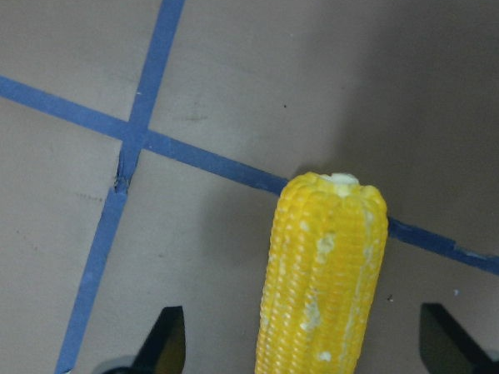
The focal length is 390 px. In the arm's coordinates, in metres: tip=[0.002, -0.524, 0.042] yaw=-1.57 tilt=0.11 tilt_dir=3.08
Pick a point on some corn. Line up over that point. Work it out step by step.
Corn: at (325, 274)
Spot straight below the gripper: (298, 309)
Error right in the image ≈ 0.011 m
Error up in the image ≈ 0.017 m
Image right, in the arm's axes = (cos(yaw), sin(yaw)) = (cos(-1.57), sin(-1.57)) = (0.001, -1.000)
Image up, in the arm's axes = (-sin(yaw), cos(yaw)) = (1.000, 0.001)
Move = error right · image right + error up · image up = 0.011 · (0.001, -1.000) + 0.017 · (1.000, 0.001) = (0.017, -0.011) m
Target = tip + move = (0.002, -0.524) + (0.017, -0.011) = (0.019, -0.535) m
Length of the move = √(0.017² + (-0.011)²) = 0.02025 m
Lined up before moving (within 0.02 m)? 0.02025 ≥ 0.02, so no
